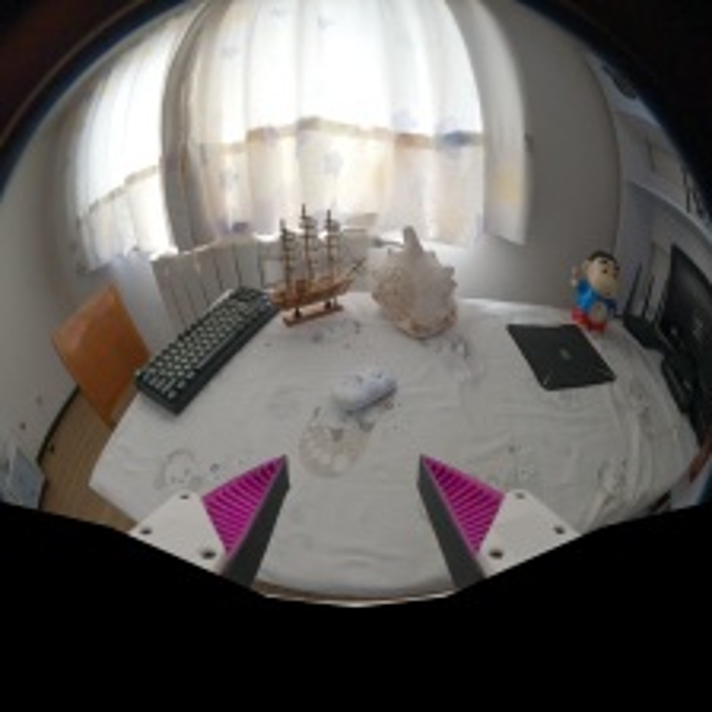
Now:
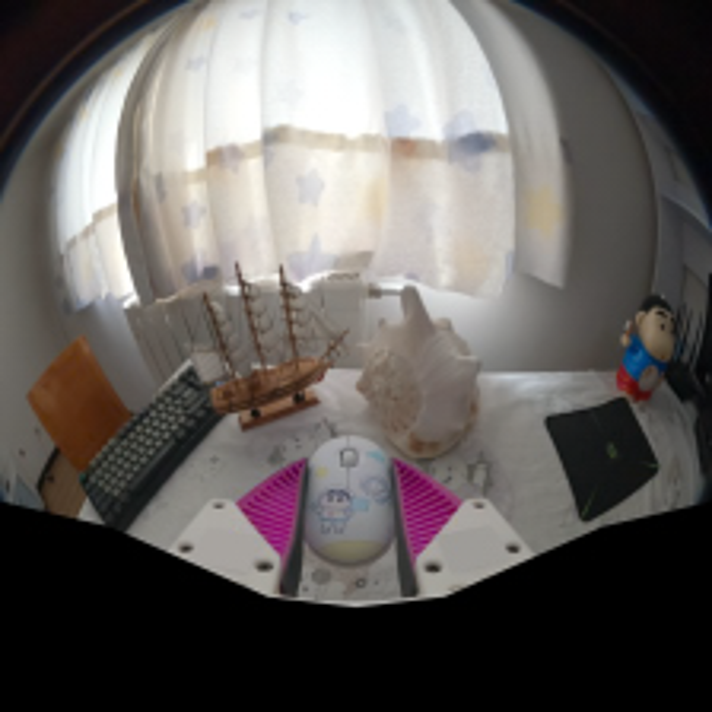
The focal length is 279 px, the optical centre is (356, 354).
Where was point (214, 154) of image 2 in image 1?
[256, 132]
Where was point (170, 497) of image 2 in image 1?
[230, 373]
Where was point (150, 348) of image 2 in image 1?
[175, 295]
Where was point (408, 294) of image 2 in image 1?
[407, 231]
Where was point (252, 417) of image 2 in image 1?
[295, 317]
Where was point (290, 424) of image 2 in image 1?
[324, 320]
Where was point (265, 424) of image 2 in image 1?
[304, 322]
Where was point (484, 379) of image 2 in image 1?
[460, 301]
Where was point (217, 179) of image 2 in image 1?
[258, 152]
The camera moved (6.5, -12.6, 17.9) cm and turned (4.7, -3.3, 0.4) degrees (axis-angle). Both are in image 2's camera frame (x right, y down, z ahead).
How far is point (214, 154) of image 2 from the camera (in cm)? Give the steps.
In image 1: (256, 132)
Lens distortion: too large to triangulate
Depth by eye ≈ 43.5 cm
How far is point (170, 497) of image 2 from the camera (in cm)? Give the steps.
In image 1: (230, 373)
Lens distortion: too large to triangulate
Depth by eye ≈ 27.8 cm
